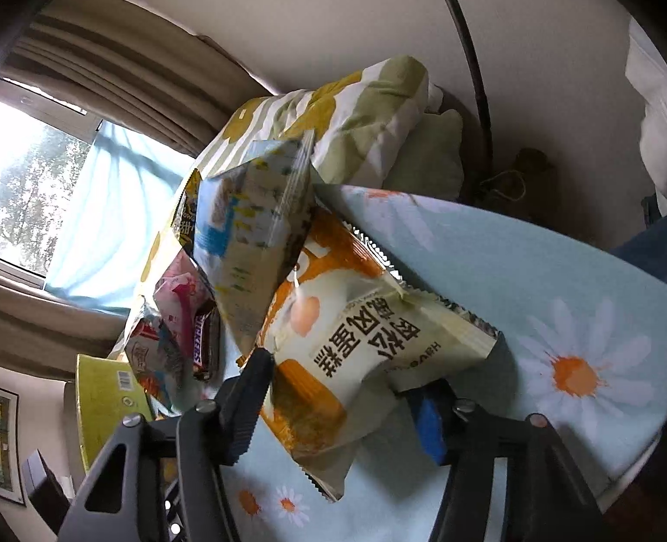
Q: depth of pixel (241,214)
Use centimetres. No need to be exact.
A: 12 centimetres
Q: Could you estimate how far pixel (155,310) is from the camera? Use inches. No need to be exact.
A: 9 inches
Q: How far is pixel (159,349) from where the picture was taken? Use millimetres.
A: 219 millimetres
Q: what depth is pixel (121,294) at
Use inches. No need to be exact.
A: 49 inches
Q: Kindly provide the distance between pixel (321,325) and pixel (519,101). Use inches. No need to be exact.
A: 24 inches
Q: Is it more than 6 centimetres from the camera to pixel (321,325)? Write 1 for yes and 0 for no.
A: 1
